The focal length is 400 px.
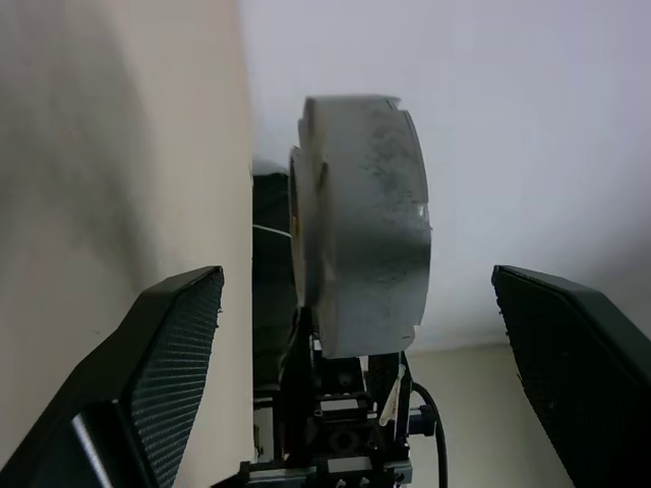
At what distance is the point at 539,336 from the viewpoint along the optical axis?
8.0 cm

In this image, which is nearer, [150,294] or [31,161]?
[150,294]

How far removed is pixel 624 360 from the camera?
5.9 cm

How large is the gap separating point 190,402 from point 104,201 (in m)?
0.12

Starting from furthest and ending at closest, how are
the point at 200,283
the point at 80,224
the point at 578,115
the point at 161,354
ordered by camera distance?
1. the point at 578,115
2. the point at 80,224
3. the point at 200,283
4. the point at 161,354

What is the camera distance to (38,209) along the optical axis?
12.3 centimetres

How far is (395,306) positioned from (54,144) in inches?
4.86

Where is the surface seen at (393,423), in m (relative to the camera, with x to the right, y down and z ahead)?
(0.032, 0.084, 0.188)

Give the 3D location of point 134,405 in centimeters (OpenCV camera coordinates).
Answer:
(-2.8, 2.4, 5.8)

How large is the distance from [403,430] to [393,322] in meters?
0.11

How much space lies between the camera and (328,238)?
0.321 feet

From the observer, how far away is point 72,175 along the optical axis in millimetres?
142

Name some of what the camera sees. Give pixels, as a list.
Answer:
- disc-shaped motor housing (304, 229)

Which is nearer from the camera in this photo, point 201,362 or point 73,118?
point 201,362

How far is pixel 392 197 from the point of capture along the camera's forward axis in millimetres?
96

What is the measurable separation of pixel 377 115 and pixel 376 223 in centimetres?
3.3

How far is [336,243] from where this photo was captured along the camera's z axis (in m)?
0.10

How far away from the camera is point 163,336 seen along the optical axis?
0.07 m
